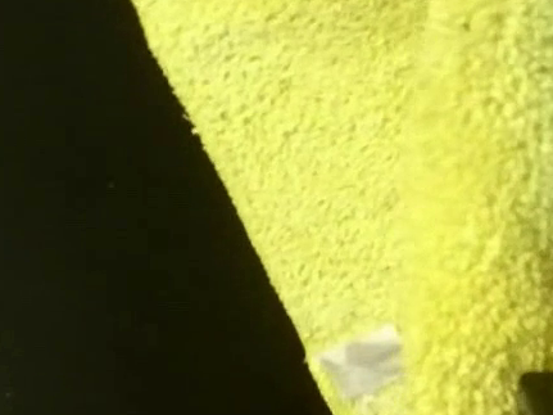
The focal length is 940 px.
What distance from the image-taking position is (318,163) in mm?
280

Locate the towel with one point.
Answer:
(489, 122)

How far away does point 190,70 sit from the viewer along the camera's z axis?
28.7 centimetres

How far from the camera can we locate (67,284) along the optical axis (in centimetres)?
37.7

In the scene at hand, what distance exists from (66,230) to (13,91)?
5.4 centimetres

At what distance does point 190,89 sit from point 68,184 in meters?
0.076

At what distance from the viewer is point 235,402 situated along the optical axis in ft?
1.182

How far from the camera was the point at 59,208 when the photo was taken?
35.5cm

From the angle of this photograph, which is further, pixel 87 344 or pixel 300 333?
pixel 87 344

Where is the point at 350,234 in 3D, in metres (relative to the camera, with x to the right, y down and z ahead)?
(0.023, 0.008, 0.284)

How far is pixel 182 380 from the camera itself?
0.371 metres

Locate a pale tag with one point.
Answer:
(362, 362)

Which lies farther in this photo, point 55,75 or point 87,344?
point 87,344

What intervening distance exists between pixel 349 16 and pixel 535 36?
0.080 metres

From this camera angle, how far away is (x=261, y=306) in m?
0.324

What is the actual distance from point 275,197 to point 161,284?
0.237 ft

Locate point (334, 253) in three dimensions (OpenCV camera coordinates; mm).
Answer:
(18, 14, 291)

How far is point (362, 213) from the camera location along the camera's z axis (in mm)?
279
